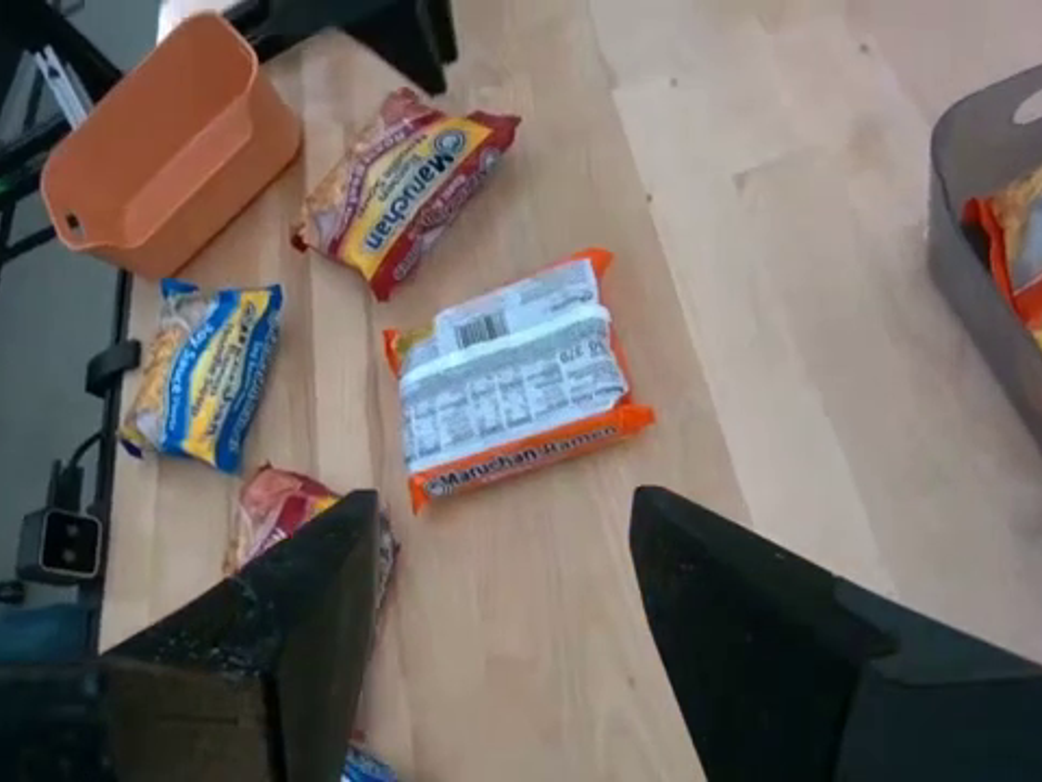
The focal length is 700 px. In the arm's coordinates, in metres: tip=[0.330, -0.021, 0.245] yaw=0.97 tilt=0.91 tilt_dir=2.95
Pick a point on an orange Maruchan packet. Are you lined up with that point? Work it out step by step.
Orange Maruchan packet: at (511, 368)
Where the gripper would land if it went straight down: (713, 659)
Offset right in the picture ≈ -0.074 m
Offset up in the picture ≈ 0.147 m
Picture right, in the arm's axes = (cos(yaw), sin(yaw)) = (cos(0.97), sin(0.97)) = (0.565, 0.825)
Picture up, in the arm's axes = (-sin(yaw), cos(yaw)) = (-0.825, 0.565)
Move = offset right × picture right + offset up × picture up = -0.074 × (0.565, 0.825) + 0.147 × (-0.825, 0.565) = (-0.163, 0.022) m
Target = tip + move = (0.330, -0.021) + (-0.163, 0.022) = (0.167, 0.001) m
Distance to move = √((-0.163)² + 0.022²) = 0.164 m
Lined up (within 0.02 m)? 0.164 ≥ 0.02, so no
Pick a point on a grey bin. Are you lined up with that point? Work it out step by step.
Grey bin: at (988, 148)
Where the gripper would land if it went straight down: (713, 659)
Offset right in the picture ≈ 0.148 m
Offset up in the picture ≈ 0.190 m
Picture right, in the arm's axes = (cos(yaw), sin(yaw)) = (cos(0.97), sin(0.97)) = (0.565, 0.825)
Picture up, in the arm's axes = (-sin(yaw), cos(yaw)) = (-0.825, 0.565)
Move = offset right × picture right + offset up × picture up = 0.148 × (0.565, 0.825) + 0.190 × (-0.825, 0.565) = (-0.073, 0.229) m
Target = tip + move = (0.330, -0.021) + (-0.073, 0.229) = (0.257, 0.208) m
Distance to move = √((-0.073)² + 0.229²) = 0.240 m
Lined up (within 0.02 m)? 0.240 ≥ 0.02, so no
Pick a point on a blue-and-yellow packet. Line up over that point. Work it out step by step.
Blue-and-yellow packet: at (187, 420)
Where the gripper would land if it went straight down: (713, 659)
Offset right in the picture ≈ -0.302 m
Offset up in the picture ≈ 0.160 m
Picture right, in the arm's axes = (cos(yaw), sin(yaw)) = (cos(0.97), sin(0.97)) = (0.565, 0.825)
Picture up, in the arm's axes = (-sin(yaw), cos(yaw)) = (-0.825, 0.565)
Move = offset right × picture right + offset up × picture up = -0.302 × (0.565, 0.825) + 0.160 × (-0.825, 0.565) = (-0.303, -0.159) m
Target = tip + move = (0.330, -0.021) + (-0.303, -0.159) = (0.027, -0.180) m
Distance to move = √((-0.303)² + (-0.159)²) = 0.342 m
Lined up already (within 0.02 m)? 0.342 ≥ 0.02, so no
